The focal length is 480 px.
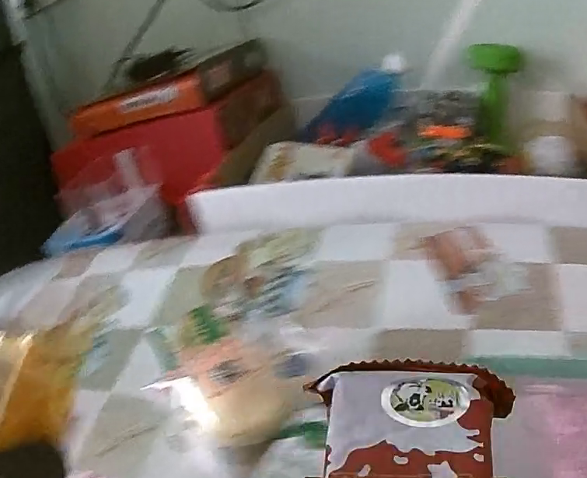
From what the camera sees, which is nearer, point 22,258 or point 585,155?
point 585,155

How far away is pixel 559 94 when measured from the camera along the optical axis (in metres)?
0.575

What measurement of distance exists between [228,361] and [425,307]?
138 mm

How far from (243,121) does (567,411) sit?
528 millimetres

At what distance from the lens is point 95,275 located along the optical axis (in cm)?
44.9

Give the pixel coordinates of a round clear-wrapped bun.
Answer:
[237,392]

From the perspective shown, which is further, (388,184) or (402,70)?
(402,70)

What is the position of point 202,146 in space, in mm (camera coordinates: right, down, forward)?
(-113, -115, 575)

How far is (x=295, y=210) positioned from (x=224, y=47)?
35.2 centimetres

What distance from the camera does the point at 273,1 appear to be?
646 millimetres

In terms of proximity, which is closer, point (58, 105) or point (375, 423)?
point (375, 423)

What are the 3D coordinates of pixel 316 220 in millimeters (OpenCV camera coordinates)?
(21, -17, 437)

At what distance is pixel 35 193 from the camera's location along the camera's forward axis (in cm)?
64.9

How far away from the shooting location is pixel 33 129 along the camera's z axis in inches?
25.54

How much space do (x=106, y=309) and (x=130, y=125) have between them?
0.304m

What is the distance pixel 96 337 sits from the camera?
0.372m

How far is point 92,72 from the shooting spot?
2.572 ft

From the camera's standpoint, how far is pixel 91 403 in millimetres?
309
